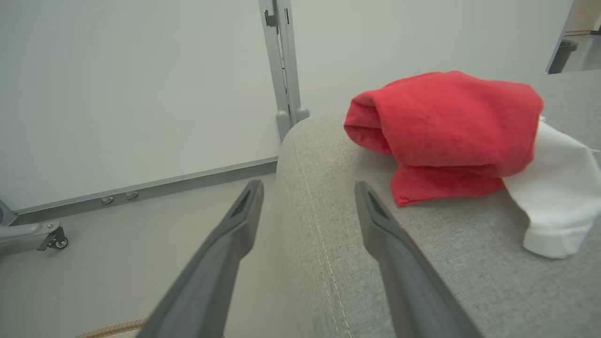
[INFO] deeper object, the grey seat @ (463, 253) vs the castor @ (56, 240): the castor
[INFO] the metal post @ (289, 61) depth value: 64.7 centimetres
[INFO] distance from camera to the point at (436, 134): 14.9 centimetres
